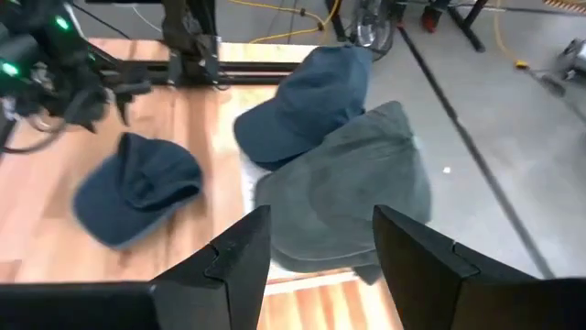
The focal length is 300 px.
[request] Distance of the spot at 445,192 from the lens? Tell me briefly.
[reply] I'd say 178 centimeters.
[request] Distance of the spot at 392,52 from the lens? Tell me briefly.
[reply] I'd say 256 centimeters.
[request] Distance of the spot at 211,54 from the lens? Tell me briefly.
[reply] I'd say 81 centimeters.
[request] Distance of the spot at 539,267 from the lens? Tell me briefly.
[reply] I'd say 159 centimeters.
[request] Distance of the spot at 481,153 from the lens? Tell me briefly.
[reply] I'd say 202 centimeters.
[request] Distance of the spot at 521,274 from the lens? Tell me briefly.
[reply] I'd say 6 centimeters.
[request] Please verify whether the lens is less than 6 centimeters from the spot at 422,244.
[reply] no
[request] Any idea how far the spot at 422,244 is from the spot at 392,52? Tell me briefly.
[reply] ~278 centimeters
